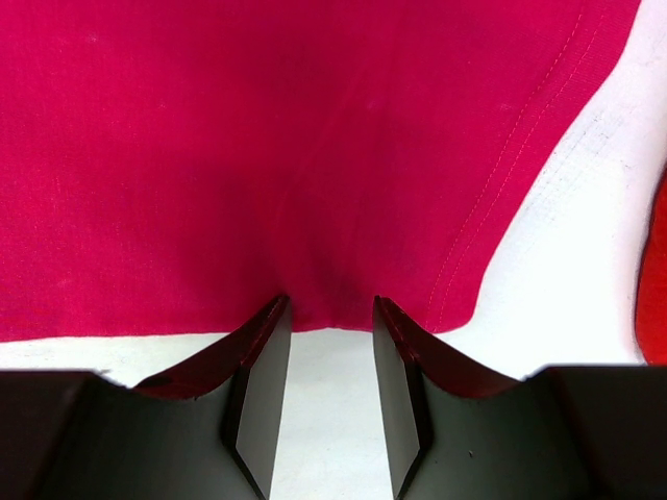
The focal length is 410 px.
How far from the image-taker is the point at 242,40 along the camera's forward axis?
0.099 metres

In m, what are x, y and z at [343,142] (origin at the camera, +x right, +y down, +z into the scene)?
(0.004, -0.032, 0.122)

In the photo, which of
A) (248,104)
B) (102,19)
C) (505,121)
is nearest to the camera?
(102,19)

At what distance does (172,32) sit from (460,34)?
0.076 metres

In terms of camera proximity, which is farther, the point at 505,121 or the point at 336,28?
the point at 505,121

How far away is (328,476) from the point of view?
24.0 centimetres

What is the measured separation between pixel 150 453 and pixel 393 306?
93 millimetres

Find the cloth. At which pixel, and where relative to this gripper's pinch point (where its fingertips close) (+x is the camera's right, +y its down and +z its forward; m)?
(313, 135), offset (-0.005, -0.053, -0.031)

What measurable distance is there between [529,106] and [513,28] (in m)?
0.026

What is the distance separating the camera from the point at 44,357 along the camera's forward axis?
0.132m

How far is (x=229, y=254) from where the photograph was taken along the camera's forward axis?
13.2 cm

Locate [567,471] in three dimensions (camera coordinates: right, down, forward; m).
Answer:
(0.018, 0.017, 0.031)

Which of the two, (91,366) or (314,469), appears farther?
(314,469)

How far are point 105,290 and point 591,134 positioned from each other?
17.8 cm

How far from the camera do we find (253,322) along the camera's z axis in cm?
11.5

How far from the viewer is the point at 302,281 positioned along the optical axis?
147mm

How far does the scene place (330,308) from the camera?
0.159m

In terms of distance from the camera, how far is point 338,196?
0.133m
